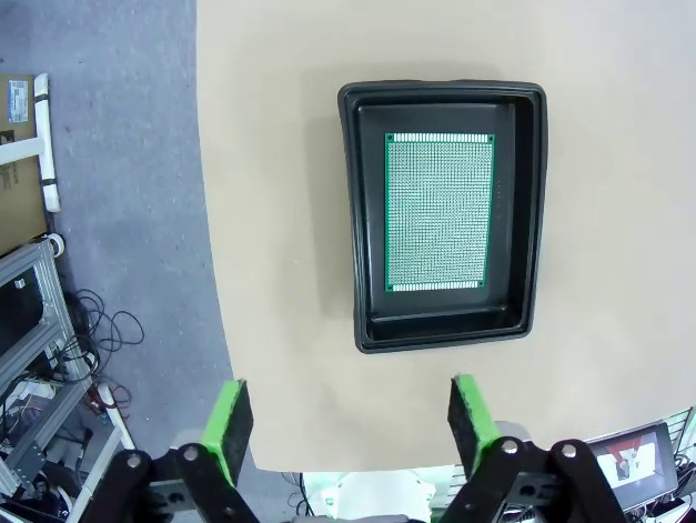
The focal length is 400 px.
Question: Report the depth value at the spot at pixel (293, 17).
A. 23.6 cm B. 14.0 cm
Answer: A.

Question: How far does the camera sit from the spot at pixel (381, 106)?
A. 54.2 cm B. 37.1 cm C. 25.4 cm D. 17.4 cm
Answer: C.

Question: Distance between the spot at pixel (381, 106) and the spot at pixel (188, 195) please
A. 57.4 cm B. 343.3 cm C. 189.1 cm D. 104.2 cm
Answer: D.

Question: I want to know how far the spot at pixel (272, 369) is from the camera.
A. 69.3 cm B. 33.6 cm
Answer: B.

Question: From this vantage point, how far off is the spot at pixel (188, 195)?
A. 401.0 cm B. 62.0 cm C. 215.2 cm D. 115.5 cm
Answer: D.

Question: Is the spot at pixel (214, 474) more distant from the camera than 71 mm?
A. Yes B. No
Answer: A.

